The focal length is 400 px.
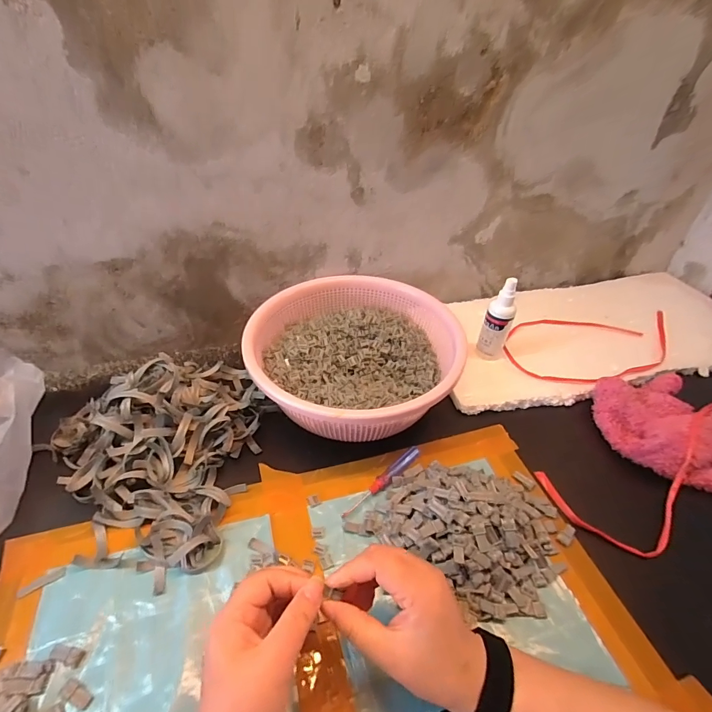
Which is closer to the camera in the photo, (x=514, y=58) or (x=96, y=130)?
(x=96, y=130)

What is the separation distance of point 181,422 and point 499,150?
1.801 ft

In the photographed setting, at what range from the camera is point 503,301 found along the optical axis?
1.761 feet

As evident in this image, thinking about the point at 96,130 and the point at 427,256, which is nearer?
the point at 96,130

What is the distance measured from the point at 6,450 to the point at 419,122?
599 mm

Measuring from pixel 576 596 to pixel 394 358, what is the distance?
0.331m

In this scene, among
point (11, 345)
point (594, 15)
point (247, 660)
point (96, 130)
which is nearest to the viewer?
point (247, 660)

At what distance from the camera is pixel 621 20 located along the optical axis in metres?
0.480

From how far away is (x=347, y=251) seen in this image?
0.597m

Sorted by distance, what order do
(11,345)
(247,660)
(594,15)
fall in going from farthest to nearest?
(11,345) > (594,15) > (247,660)

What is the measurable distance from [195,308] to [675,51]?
734mm

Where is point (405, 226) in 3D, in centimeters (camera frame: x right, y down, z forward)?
(7.4, -19.5, 59.8)

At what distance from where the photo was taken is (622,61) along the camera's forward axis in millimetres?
510

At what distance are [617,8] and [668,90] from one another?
14.5 cm

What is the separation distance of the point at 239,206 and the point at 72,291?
246 mm

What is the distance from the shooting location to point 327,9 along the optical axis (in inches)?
16.12

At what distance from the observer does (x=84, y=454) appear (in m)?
0.469

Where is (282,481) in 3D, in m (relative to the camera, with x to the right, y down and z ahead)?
(-0.084, 0.144, 0.459)

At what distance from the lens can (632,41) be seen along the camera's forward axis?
49.6 centimetres

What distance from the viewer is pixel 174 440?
451 mm

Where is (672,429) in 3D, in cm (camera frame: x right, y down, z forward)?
(35.8, 8.3, 45.0)

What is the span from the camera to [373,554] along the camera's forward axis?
0.288 meters
